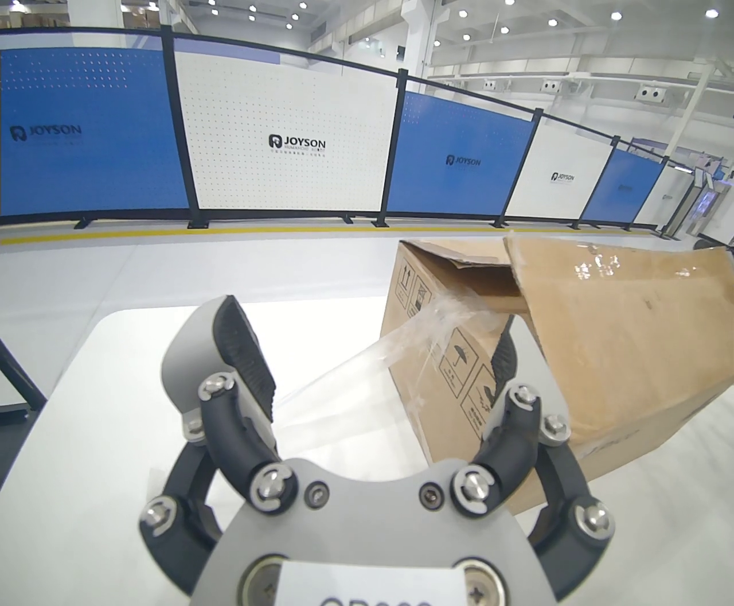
Estimate depth: point (x=438, y=159). Reply in plain English.

Around 238.4 centimetres.

Taking depth into account, what's the distance between point (x=397, y=112) and point (x=111, y=447)? Reply in plain English.

About 244.4 centimetres, straight-line.

Could you estimate how far point (x=358, y=503) is from the camera? Reply in plain English.

Estimated at 6.1 centimetres.

What's the range from the camera to point (x=397, y=112)? Reply in plain English.

205.2 centimetres from the camera.

